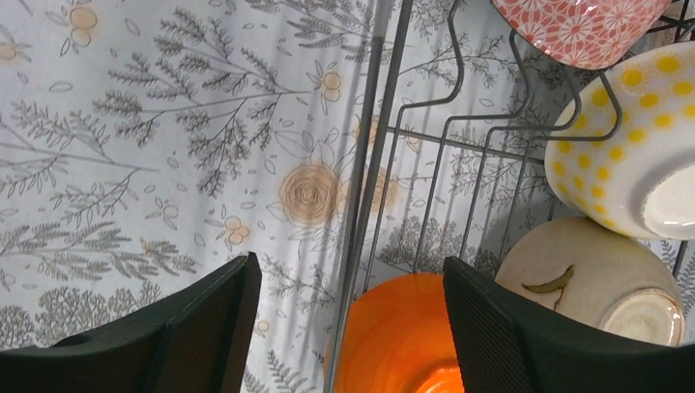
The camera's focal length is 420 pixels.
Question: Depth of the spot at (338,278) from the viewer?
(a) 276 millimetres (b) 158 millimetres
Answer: a

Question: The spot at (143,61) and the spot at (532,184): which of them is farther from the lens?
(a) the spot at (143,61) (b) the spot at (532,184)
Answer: b

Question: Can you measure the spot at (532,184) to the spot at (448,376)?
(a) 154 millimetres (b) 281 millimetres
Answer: a

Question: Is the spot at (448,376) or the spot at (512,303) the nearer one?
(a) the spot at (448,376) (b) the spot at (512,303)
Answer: b

